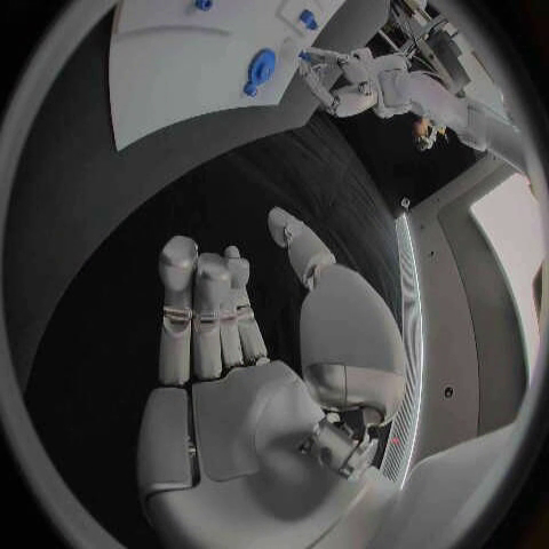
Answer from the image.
> depth of the spot at pixel x=225, y=105
In inches, please. No need to be exact.
Around 8 in.
> how much behind the spot at pixel x=184, y=117 is the spot at pixel x=222, y=126
In inches, please. No need to be exact.
Around 3 in.
> Compared with the spot at pixel x=149, y=159, is the spot at pixel x=222, y=133 farther from the camera? Reply YES or NO.
YES.
> Compare the depth of the spot at pixel x=256, y=111 and the spot at pixel x=142, y=197; which is closer to the camera?
The spot at pixel x=142, y=197.
